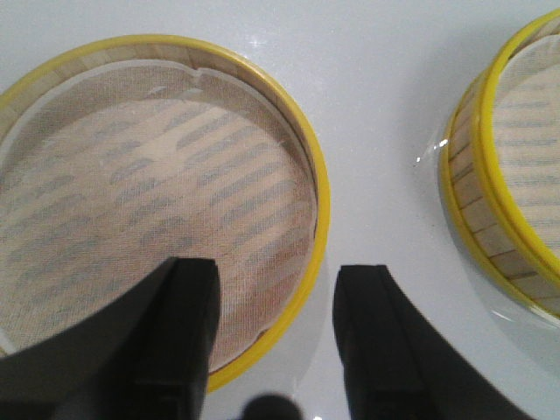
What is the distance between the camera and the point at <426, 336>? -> Maybe 84 mm.
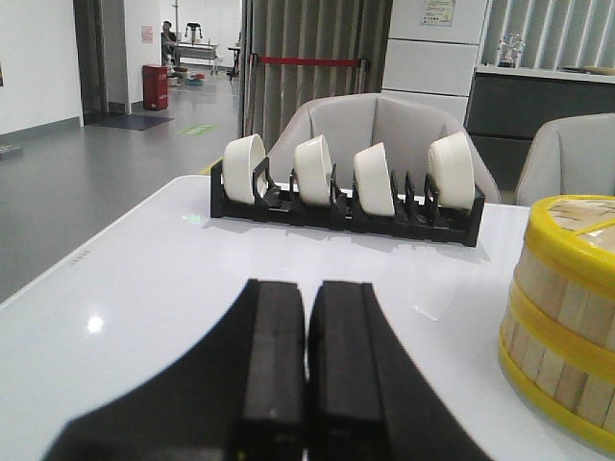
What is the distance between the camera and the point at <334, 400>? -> Maybe 78 mm.
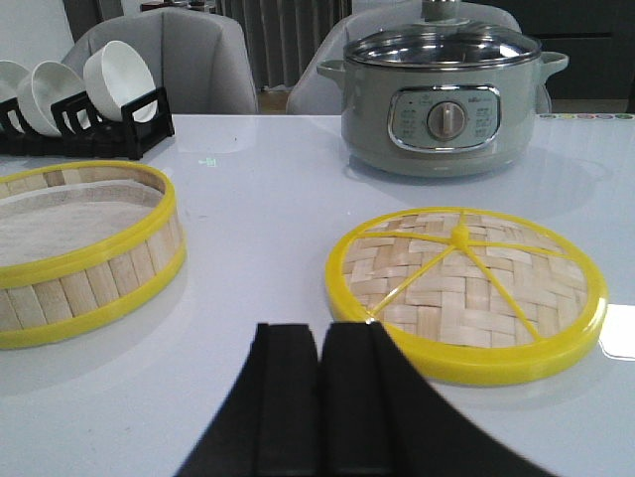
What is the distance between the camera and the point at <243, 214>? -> Maybe 553 mm.
